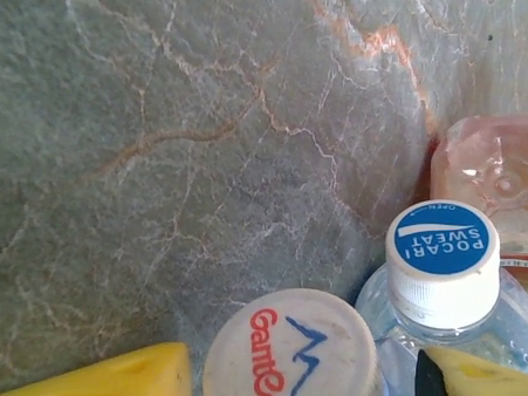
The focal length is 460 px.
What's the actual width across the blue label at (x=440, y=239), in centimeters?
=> 2.4 cm.
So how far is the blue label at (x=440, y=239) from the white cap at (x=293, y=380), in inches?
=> 2.5 in.
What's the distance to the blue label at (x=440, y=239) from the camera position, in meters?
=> 0.122 m.
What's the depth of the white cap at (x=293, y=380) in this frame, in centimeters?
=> 7.7 cm.
